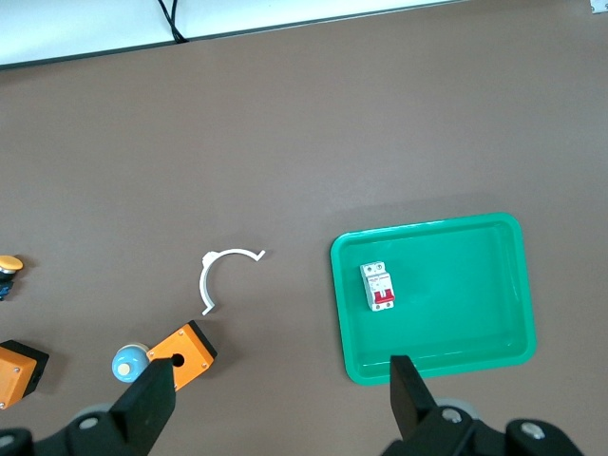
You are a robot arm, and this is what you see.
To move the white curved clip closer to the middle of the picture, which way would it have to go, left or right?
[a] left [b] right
[b] right
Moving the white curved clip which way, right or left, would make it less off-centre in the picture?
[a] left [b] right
[b] right
